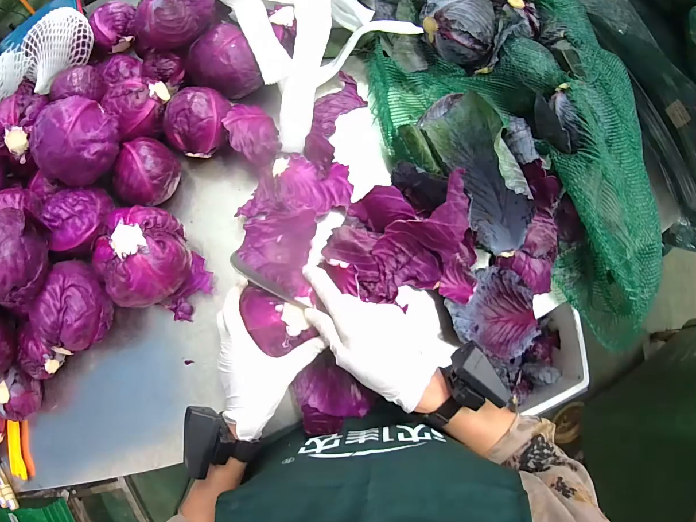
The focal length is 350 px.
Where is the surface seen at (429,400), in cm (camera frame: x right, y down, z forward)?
(8.1, 12.9, 30.9)

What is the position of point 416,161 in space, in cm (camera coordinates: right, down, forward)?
(8.9, -12.7, 43.2)

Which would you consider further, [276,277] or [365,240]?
[365,240]

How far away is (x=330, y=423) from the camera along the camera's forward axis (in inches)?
14.28

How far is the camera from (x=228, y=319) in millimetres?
336

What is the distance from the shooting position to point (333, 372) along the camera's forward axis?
383 millimetres

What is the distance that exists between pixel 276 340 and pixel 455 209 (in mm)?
242

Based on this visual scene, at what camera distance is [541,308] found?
0.468 metres

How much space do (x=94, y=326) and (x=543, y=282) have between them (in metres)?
0.591

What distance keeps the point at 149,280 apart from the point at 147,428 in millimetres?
214

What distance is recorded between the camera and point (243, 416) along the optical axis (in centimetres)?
31.0

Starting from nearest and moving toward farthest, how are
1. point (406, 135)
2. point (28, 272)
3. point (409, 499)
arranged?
1. point (409, 499)
2. point (28, 272)
3. point (406, 135)

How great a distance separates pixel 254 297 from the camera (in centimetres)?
33.9

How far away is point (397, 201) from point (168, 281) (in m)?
0.278

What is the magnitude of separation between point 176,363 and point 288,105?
37.9 centimetres

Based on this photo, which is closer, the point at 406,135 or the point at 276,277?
the point at 276,277

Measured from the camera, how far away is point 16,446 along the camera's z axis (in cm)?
31.3

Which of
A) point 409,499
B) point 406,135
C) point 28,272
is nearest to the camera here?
point 409,499

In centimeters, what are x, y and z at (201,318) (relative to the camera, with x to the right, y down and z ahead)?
(-18.6, 7.3, 41.8)

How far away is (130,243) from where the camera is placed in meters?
0.317

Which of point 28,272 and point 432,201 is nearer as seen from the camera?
point 28,272

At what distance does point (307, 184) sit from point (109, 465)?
493 millimetres

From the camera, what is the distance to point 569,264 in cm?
47.2
